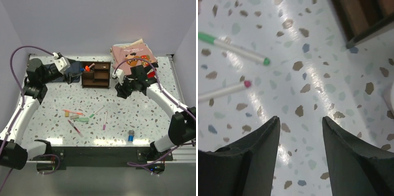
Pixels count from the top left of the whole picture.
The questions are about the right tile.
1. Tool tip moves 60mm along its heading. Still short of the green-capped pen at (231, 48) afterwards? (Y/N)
Y
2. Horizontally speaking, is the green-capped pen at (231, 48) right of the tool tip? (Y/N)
N
